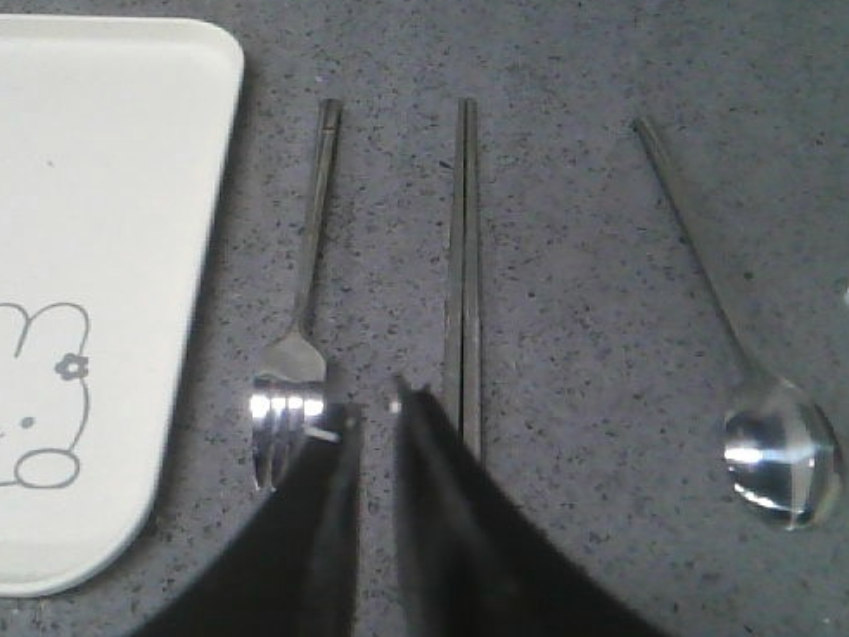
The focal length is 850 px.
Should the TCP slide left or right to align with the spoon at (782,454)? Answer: From what I can see, right.
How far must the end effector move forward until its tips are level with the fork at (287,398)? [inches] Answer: Approx. 6.1 inches.
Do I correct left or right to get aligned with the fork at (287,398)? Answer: Hmm, left.
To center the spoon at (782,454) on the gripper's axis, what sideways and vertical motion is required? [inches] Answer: It's 5.1 inches right and 3.6 inches down.
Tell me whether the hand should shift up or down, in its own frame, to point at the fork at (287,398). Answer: Shift down.
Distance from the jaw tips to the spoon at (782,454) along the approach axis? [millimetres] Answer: Close to 135 millimetres.
